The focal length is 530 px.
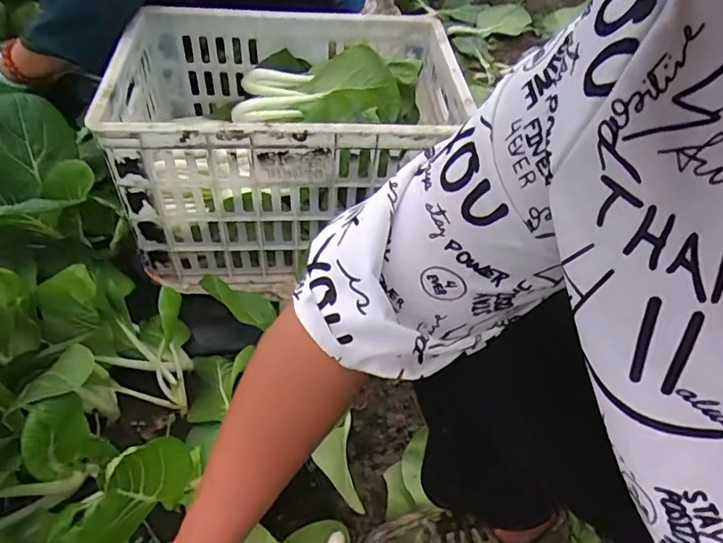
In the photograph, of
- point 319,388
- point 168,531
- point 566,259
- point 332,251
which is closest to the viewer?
point 566,259

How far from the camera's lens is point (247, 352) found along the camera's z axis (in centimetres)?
68.6

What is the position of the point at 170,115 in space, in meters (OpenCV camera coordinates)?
(-0.372, -0.304, 1.030)

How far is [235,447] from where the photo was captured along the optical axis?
340 mm

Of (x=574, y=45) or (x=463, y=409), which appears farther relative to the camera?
(x=463, y=409)

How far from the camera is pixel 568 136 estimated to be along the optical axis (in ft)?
0.649

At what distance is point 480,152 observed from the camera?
242mm

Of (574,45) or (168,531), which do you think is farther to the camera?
(168,531)

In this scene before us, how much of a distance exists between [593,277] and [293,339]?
18.3 centimetres

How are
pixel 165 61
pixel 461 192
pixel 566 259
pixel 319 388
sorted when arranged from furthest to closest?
pixel 165 61, pixel 319 388, pixel 461 192, pixel 566 259

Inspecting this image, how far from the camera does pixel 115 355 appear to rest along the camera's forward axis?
713mm

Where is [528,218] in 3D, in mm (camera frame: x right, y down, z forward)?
(74, -23, 235)

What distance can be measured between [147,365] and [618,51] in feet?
2.381

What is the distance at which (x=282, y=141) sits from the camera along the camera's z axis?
2.270ft

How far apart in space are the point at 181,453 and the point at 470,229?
39.6 centimetres

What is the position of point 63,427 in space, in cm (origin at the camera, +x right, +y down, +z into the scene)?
(-29.8, 15.7, 53.0)

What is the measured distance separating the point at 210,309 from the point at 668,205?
0.743 meters

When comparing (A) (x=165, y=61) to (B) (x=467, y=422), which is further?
(A) (x=165, y=61)

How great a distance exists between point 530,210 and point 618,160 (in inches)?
2.00

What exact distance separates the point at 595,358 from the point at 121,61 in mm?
773

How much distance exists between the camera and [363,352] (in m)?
0.287

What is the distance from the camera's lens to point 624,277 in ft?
0.658

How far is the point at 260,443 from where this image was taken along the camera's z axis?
34.0cm
